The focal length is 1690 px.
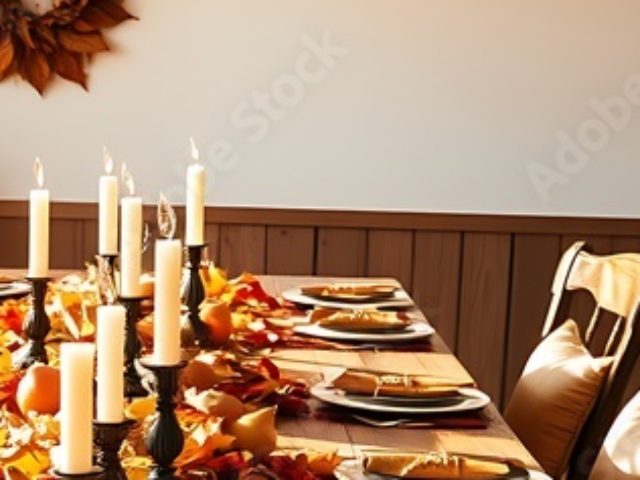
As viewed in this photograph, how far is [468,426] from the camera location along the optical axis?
2.83m

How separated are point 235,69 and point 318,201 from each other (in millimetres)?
527

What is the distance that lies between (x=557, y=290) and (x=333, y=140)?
72.7 inches

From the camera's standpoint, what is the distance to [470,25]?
18.9ft

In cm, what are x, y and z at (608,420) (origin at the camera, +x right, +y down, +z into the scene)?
(57, 36, 347)

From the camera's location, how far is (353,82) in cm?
577

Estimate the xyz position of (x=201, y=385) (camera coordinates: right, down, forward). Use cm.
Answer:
(-18, 22, 257)

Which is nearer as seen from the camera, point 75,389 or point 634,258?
point 75,389

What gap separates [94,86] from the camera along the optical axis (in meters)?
5.74

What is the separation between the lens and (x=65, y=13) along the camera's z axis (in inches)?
223

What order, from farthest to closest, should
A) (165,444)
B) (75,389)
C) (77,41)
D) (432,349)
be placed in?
(77,41) > (432,349) > (165,444) > (75,389)

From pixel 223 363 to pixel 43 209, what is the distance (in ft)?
1.55

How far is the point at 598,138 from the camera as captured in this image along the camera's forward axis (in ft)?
19.1

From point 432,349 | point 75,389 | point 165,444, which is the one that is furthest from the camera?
point 432,349

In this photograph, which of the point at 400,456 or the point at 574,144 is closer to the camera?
the point at 400,456

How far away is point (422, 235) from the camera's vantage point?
19.2 feet

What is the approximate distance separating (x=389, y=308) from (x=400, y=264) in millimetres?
1851

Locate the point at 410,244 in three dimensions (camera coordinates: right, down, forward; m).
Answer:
(0.30, 0.02, 5.86)

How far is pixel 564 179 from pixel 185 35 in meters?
1.35

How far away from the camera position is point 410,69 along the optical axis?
18.9 ft

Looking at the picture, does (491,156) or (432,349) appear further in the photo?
(491,156)

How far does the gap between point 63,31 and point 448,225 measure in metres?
1.45

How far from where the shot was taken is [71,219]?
19.1 feet
